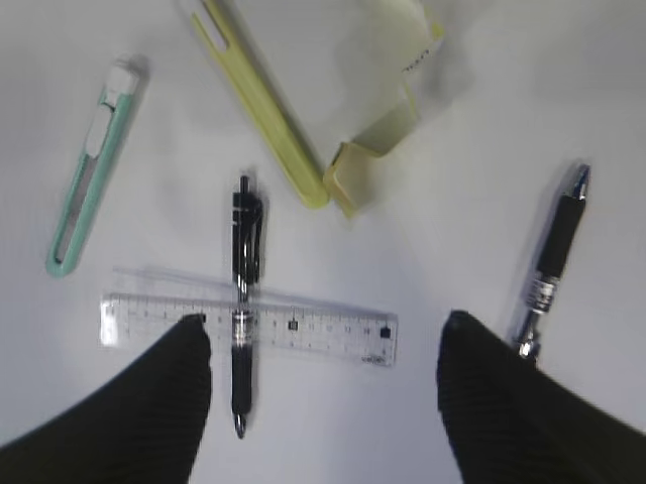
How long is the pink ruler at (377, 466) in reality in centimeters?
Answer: not in view
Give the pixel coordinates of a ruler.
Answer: (276, 328)
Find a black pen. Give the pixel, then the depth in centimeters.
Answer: (243, 304), 27.2 centimeters
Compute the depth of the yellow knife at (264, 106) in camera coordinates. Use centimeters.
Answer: approximately 25.4 centimeters
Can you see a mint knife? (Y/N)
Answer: Y
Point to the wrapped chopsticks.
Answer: can't see any wrapped chopsticks
